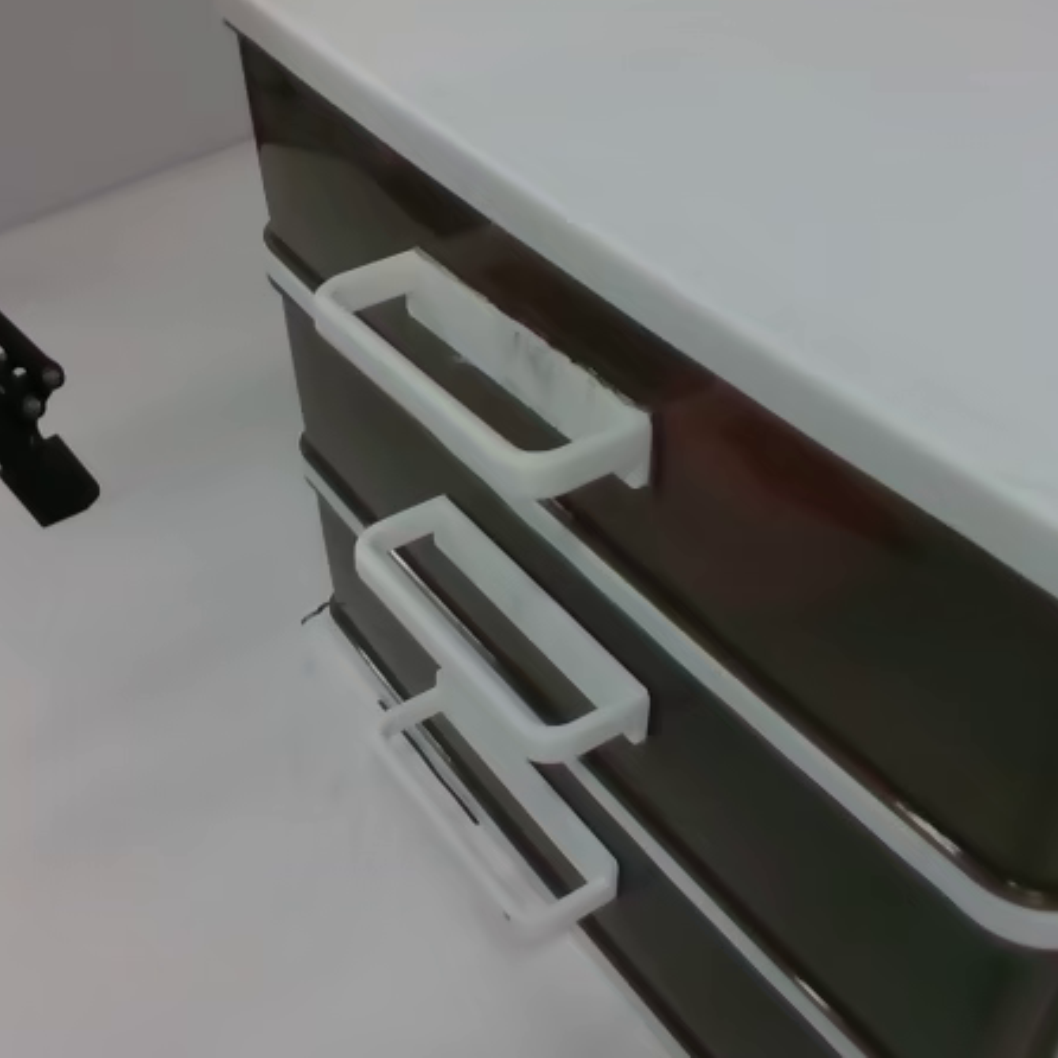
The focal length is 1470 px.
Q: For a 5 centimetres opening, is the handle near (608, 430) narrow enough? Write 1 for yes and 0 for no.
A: 1
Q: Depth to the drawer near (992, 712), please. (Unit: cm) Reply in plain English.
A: It's roughly 27.3 centimetres from the lens.
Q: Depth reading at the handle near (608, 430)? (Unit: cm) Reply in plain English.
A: 33.5 centimetres from the camera.
